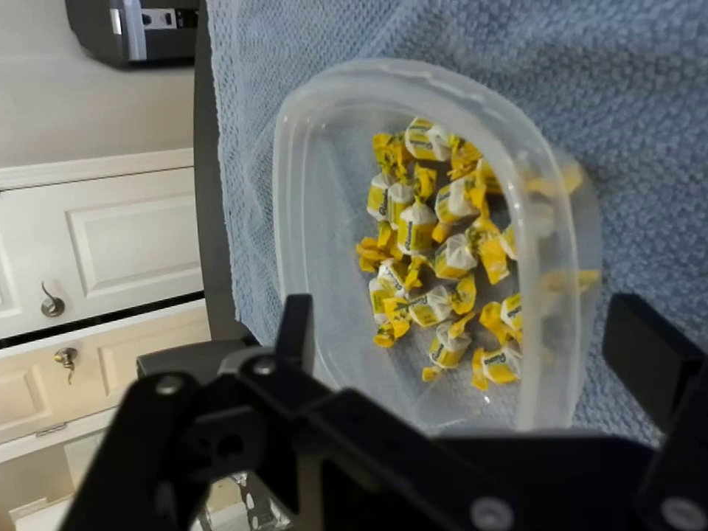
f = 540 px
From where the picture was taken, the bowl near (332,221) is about 0.336 metres away.
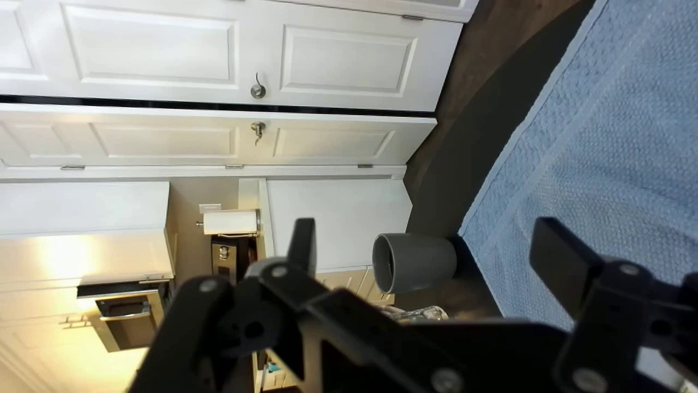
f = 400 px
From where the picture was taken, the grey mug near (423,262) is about 0.577 metres away.
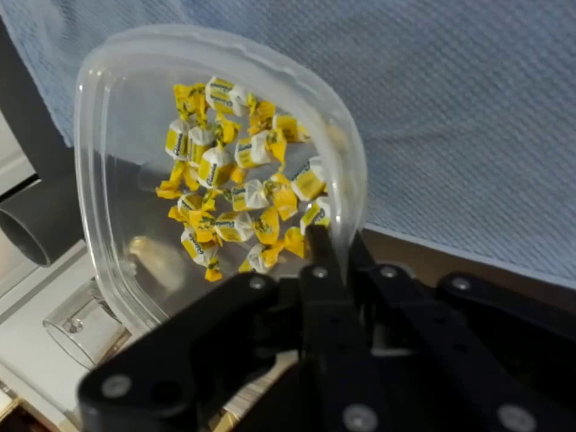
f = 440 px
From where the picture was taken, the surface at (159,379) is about 0.086 metres away.
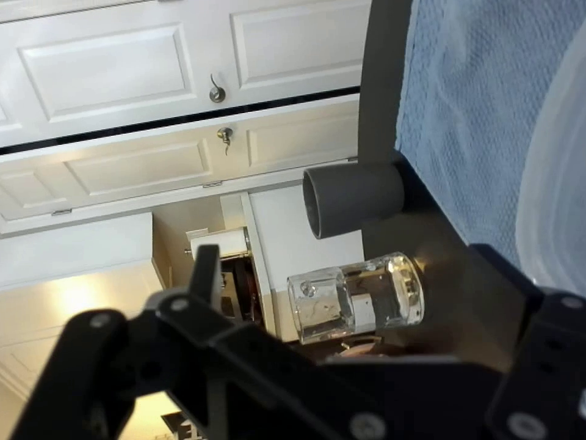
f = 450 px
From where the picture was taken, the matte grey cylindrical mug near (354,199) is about 0.526 metres away.
